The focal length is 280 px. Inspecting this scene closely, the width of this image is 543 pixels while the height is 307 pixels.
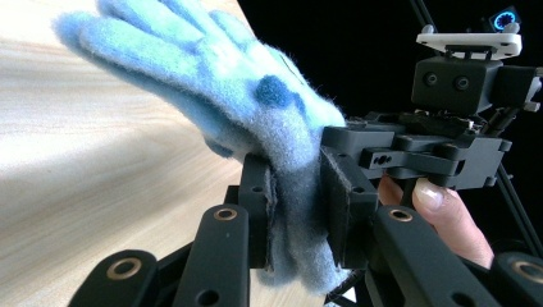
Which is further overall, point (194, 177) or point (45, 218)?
point (194, 177)

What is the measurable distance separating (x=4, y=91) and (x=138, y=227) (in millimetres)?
103

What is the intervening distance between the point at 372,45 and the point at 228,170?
0.878 m

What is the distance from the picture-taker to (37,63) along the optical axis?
0.545ft

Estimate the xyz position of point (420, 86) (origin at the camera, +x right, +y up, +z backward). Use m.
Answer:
(0.106, 0.048, -0.197)

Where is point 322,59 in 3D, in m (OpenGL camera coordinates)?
(0.184, 0.346, -1.017)

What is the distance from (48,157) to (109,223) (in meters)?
0.049

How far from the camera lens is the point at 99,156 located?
0.174 metres

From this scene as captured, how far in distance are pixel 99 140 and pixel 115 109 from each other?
0.030 metres

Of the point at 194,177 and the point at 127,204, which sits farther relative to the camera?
the point at 194,177

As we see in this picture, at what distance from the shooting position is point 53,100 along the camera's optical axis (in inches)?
6.49

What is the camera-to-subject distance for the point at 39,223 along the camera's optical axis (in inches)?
5.37

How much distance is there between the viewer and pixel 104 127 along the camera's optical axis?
18.5cm

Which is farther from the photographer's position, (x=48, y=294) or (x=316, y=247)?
(x=48, y=294)

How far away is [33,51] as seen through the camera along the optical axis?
167mm

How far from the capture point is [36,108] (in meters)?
0.156

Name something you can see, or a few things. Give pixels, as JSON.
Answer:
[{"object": "glove", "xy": [211, 70]}]

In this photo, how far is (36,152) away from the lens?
5.80 inches
